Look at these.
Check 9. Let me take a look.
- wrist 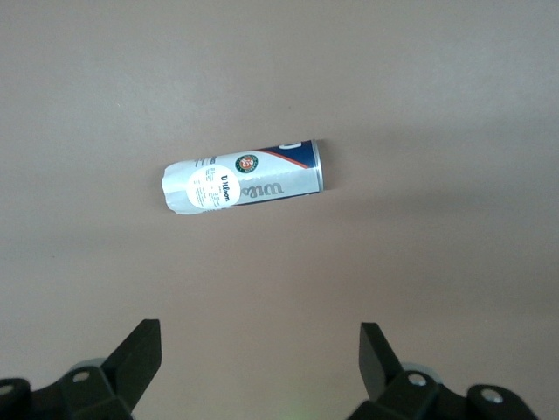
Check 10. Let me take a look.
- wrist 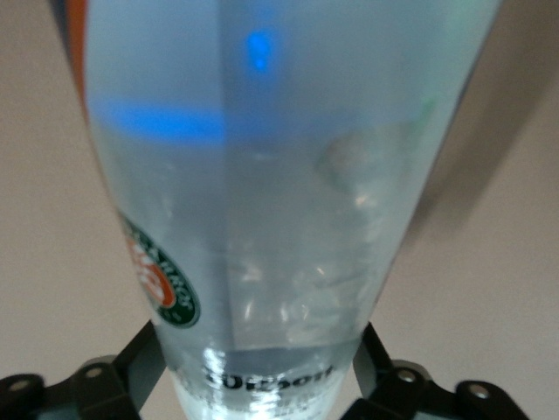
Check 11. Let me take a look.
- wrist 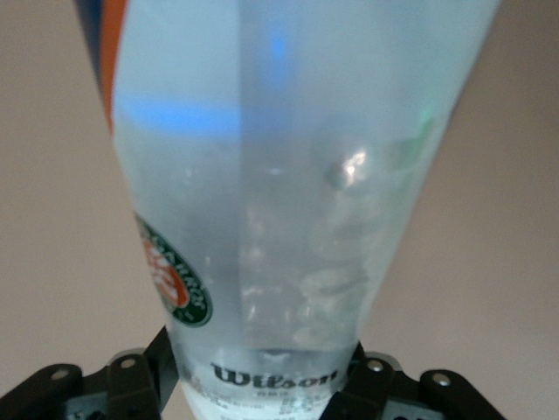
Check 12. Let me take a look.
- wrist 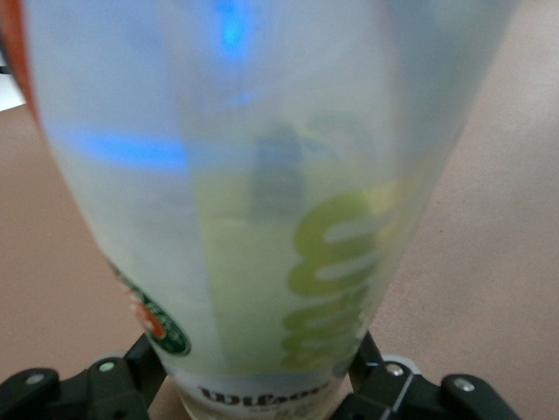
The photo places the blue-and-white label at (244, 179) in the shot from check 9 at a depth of 44 cm.
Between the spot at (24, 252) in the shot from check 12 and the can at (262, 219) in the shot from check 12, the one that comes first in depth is the can at (262, 219) in the shot from check 12.
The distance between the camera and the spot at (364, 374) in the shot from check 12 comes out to 12 cm.
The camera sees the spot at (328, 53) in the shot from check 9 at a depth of 47 cm.
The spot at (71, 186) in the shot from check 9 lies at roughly 52 cm from the camera.
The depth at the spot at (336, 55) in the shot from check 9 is 47 cm.
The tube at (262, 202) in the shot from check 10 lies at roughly 7 cm from the camera.
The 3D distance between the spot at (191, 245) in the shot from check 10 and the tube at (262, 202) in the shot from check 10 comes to 2 cm.
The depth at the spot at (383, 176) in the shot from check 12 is 15 cm.
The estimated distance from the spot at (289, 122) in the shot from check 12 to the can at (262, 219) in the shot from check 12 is 2 cm.
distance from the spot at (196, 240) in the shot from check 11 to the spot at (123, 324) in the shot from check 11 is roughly 20 cm
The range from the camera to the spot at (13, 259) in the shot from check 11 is 23 cm.
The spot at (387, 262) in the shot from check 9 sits 54 cm from the camera.
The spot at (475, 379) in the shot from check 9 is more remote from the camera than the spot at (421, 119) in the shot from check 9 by 11 cm.
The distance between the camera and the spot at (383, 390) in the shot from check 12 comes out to 10 cm.
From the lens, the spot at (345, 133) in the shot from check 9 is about 49 cm away.
